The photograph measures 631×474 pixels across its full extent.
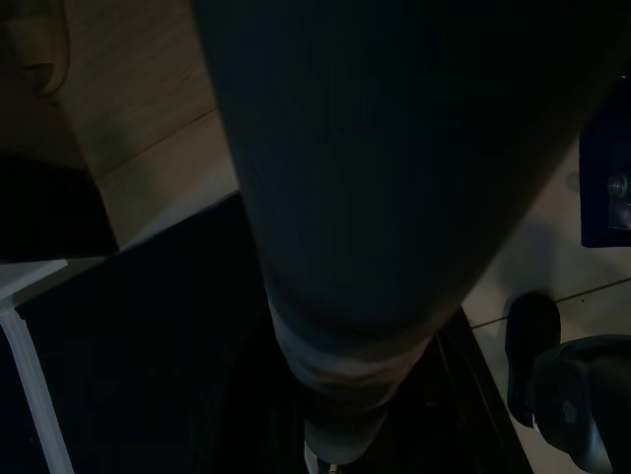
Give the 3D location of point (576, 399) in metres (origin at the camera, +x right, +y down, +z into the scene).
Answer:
(0.206, 0.131, 0.319)

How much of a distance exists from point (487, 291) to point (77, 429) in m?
0.814

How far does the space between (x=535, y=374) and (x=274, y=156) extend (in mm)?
437

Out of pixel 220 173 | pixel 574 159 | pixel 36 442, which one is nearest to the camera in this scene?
pixel 574 159

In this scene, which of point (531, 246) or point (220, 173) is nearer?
point (531, 246)

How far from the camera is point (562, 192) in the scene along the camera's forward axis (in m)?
0.575

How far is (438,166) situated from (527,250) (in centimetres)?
61.8

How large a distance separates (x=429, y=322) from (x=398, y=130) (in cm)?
3.2

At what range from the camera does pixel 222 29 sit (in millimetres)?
46

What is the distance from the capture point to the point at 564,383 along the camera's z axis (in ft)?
1.116

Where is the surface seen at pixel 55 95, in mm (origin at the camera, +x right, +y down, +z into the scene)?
(-506, -269, 772)

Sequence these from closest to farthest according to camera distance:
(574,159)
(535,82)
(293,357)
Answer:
(535,82)
(293,357)
(574,159)

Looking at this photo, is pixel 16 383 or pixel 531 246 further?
pixel 16 383

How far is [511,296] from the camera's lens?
596mm

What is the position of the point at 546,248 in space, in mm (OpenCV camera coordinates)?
(332, 19, 581)

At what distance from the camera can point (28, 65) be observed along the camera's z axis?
29.02 inches

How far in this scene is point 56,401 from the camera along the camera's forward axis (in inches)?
31.70

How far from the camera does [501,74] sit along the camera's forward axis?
40 millimetres

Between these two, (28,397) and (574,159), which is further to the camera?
(28,397)

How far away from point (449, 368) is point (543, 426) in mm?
387

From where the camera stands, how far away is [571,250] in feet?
1.878

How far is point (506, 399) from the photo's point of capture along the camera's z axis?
0.609m

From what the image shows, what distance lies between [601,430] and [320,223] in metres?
0.330
